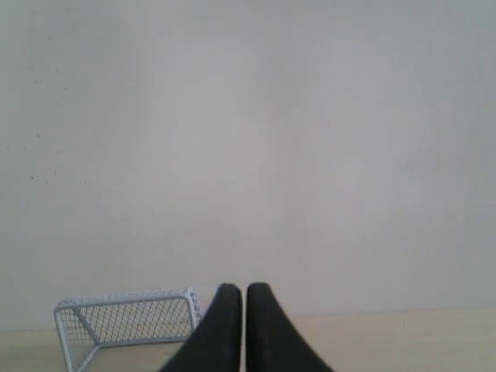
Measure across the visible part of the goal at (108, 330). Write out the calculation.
Real size ≈ 22.2 cm
Edges: (59, 342), (198, 308)
Apparent size = √((198 - 59)² + (342 - 308)²) = 143 px
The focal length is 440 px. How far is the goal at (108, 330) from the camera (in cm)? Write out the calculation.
Distance = focal length × real size / apparent size = 440 × 22.2 / 143 = 68.3 cm
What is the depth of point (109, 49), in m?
0.687
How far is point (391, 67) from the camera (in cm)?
63.8
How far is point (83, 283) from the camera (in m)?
0.801
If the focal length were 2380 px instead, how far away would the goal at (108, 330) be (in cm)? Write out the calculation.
Distance = focal length × real size / apparent size = 2380 × 22.2 / 143 = 369.5 cm
